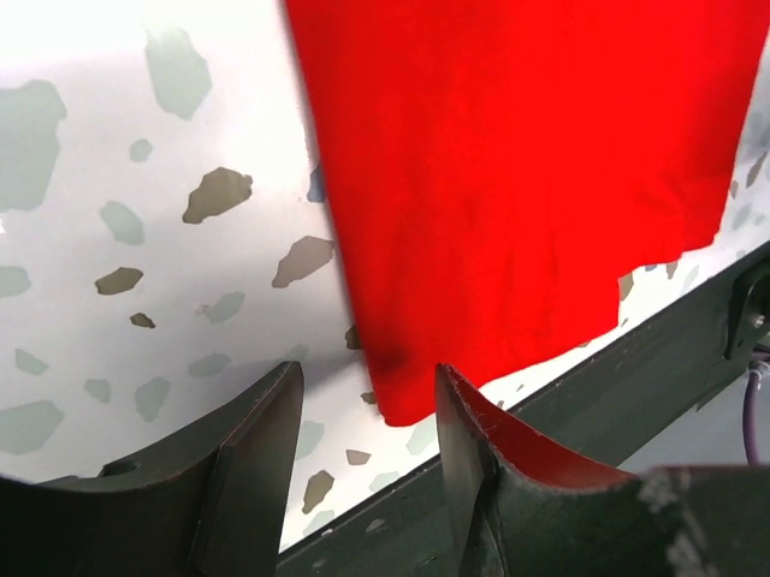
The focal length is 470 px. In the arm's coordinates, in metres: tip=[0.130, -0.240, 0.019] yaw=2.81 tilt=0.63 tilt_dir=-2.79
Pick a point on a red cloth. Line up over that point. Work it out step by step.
Red cloth: at (525, 150)
Spot straight below the gripper: (347, 348)
Offset right in the picture ≈ 0.066 m
Offset up in the picture ≈ 0.061 m
Picture right, in the arm's axes = (cos(yaw), sin(yaw)) = (cos(2.81), sin(2.81)) = (-0.946, 0.326)
Picture up, in the arm's axes = (-sin(yaw), cos(yaw)) = (-0.326, -0.946)
Move = offset right × picture right + offset up × picture up = 0.066 × (-0.946, 0.326) + 0.061 × (-0.326, -0.946) = (-0.082, -0.036) m
New position = tip + move = (0.130, -0.240) + (-0.082, -0.036) = (0.048, -0.276) m
Distance to move = √((-0.082)² + (-0.036)²) = 0.090 m
Already lined up (within 0.02 m)? 0.090 ≥ 0.02, so no
